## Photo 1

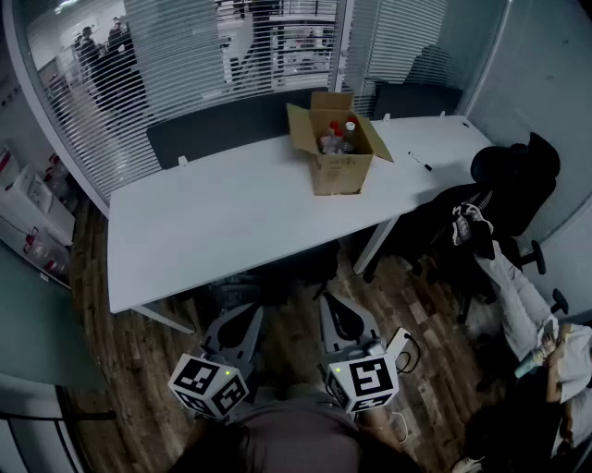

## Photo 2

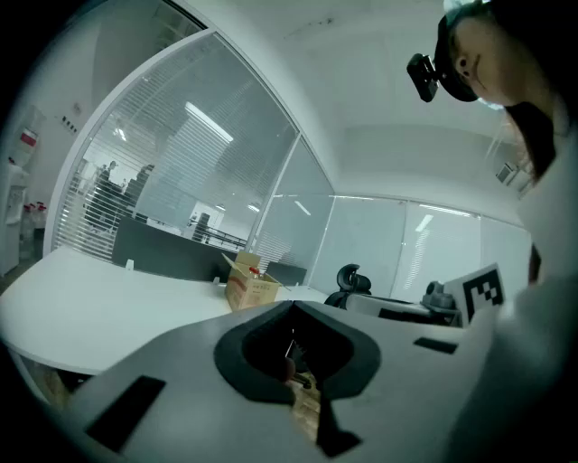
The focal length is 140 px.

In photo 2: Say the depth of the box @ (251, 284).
0.61 m
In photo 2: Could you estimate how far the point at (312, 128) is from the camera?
1.44 m
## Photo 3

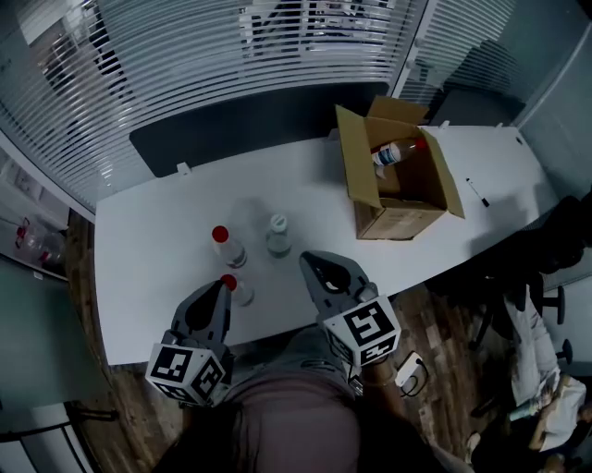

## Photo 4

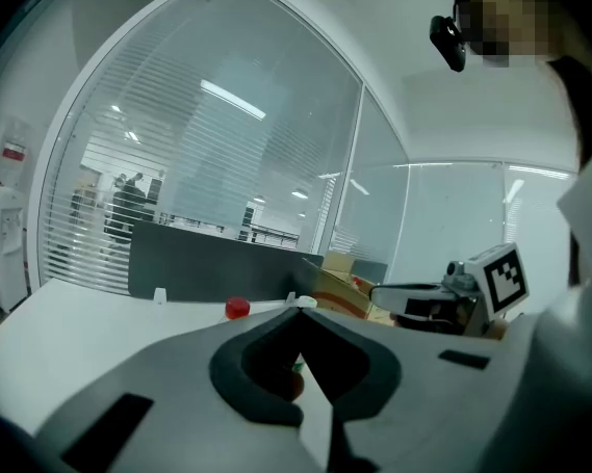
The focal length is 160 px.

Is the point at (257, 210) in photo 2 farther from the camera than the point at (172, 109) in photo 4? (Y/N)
Y
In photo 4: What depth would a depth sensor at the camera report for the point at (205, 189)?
0.50 m
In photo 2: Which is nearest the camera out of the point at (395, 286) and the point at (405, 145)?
the point at (395, 286)
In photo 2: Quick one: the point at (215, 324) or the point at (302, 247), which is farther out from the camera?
the point at (302, 247)
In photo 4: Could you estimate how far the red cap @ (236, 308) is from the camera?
0.18 m
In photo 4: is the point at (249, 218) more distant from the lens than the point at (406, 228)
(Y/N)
N
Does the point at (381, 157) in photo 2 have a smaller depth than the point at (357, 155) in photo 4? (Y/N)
N
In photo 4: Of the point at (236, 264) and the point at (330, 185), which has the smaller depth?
the point at (236, 264)
